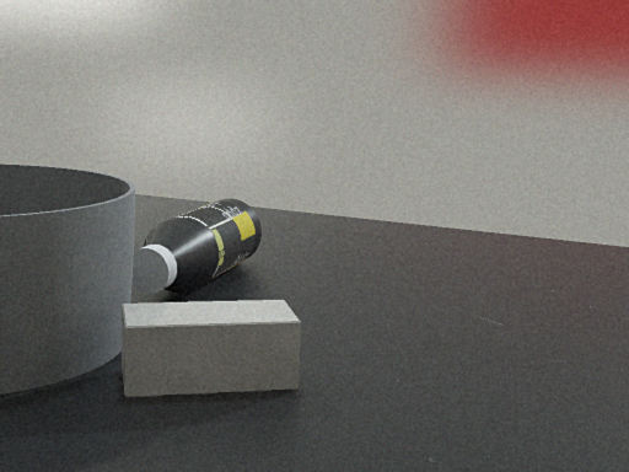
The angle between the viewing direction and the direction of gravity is 79°.
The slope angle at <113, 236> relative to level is 89°.
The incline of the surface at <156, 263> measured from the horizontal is 89°.
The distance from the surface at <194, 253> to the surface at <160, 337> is 181 millimeters.
